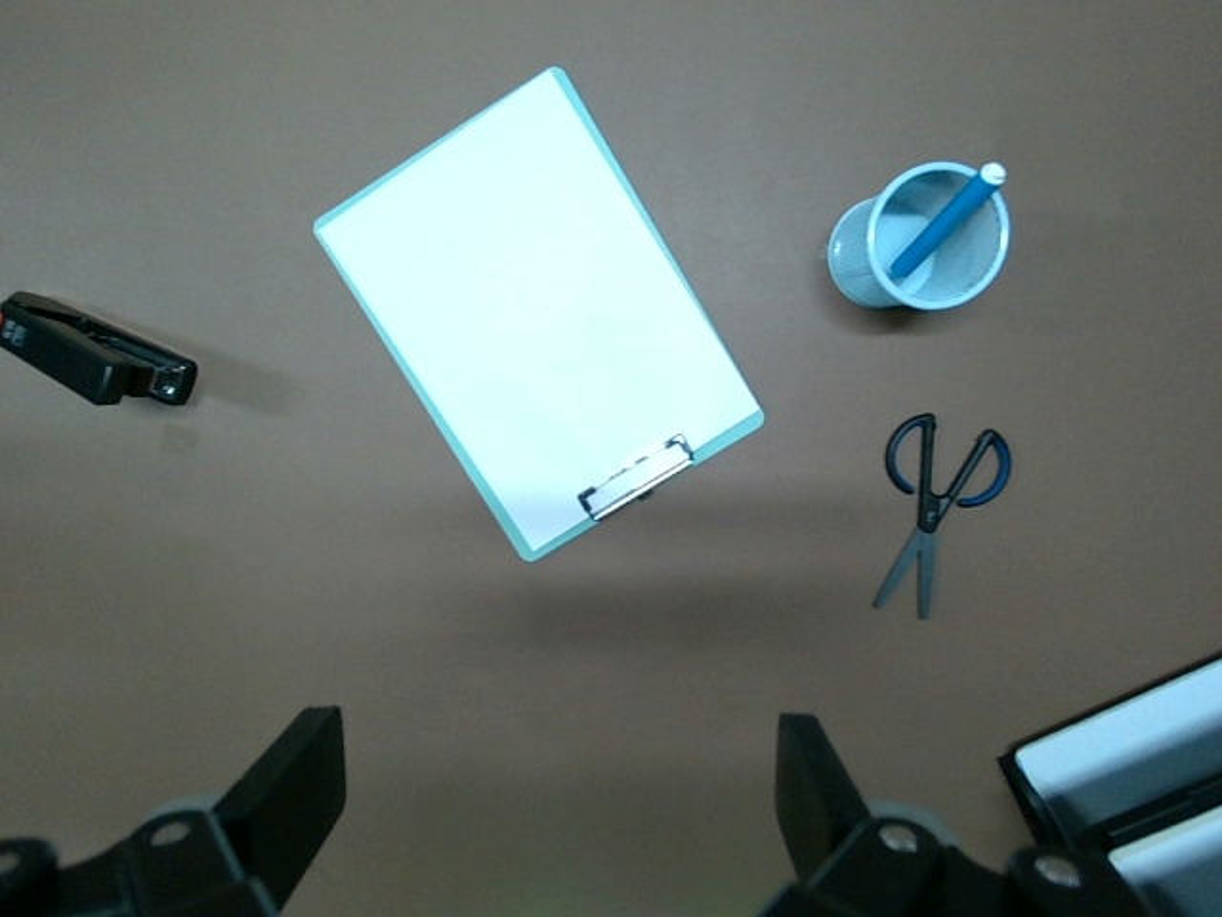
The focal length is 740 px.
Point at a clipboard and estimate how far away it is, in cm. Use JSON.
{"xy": [506, 262], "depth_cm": 56.0}
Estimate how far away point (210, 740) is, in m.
0.615
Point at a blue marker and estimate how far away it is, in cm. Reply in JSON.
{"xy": [978, 190], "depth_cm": 44.3}
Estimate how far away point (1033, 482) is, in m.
0.576
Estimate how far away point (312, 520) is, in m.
0.589
